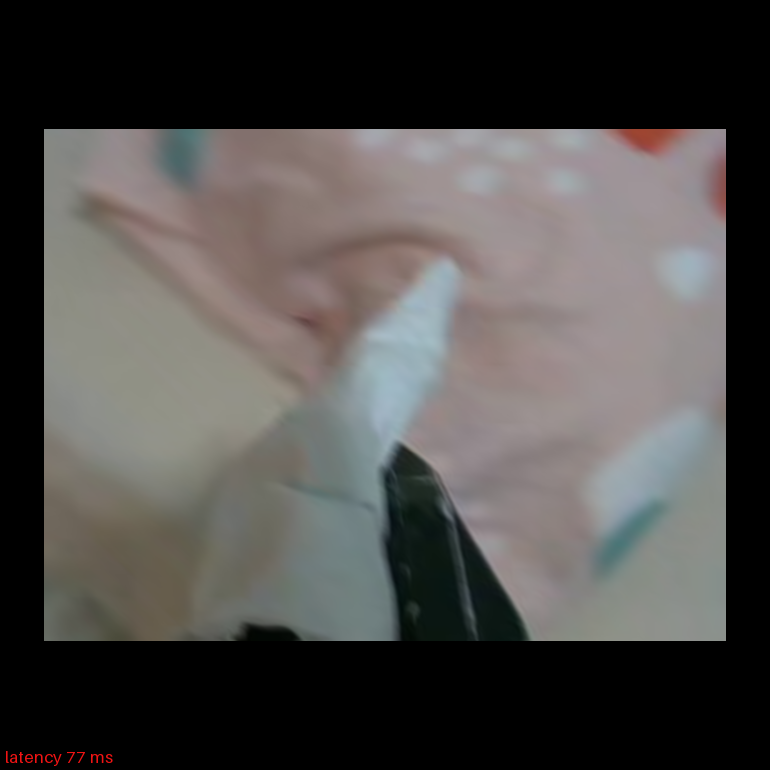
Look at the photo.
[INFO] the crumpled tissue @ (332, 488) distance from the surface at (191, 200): 37.4 centimetres
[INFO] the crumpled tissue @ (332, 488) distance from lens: 7.8 centimetres
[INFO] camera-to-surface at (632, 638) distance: 37.4 centimetres
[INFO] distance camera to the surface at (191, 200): 41.8 centimetres
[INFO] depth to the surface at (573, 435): 33.2 centimetres
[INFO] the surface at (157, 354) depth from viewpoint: 43.1 centimetres
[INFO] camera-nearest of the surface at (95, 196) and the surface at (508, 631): The surface at (508, 631)
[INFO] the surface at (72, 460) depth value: 40.4 centimetres
